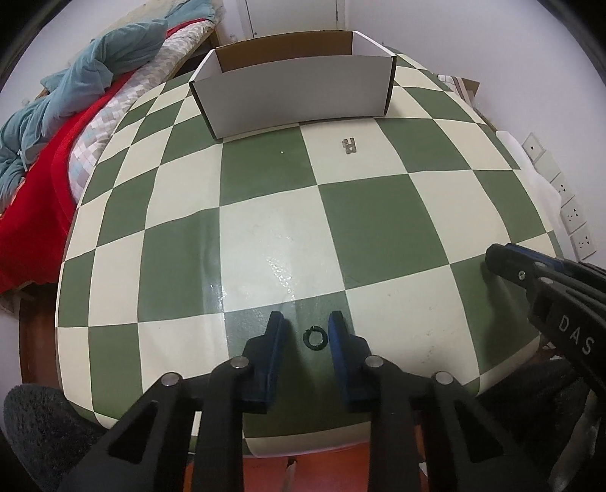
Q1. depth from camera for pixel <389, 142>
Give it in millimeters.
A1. 184 millimetres

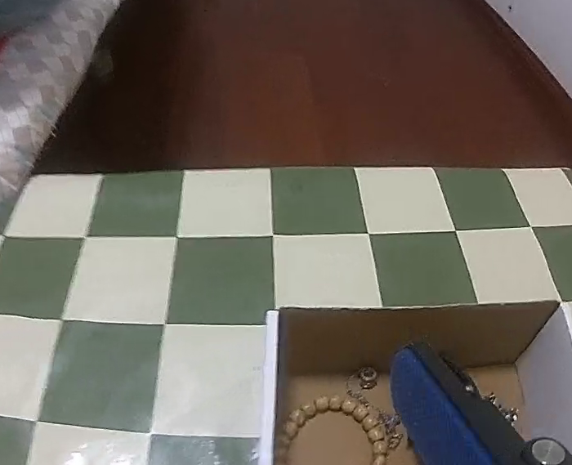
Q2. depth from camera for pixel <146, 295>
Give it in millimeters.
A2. 351 millimetres

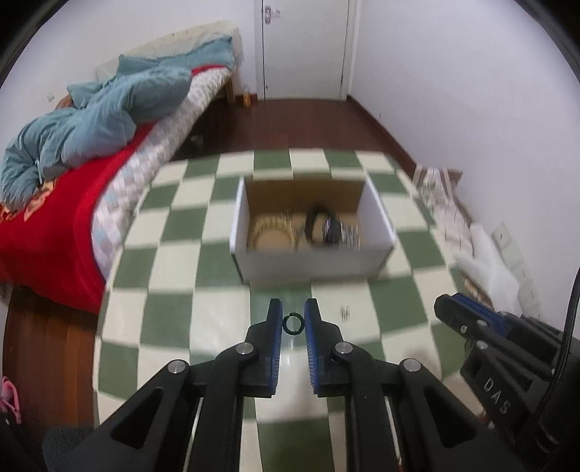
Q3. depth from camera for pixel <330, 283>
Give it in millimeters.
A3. 281 millimetres

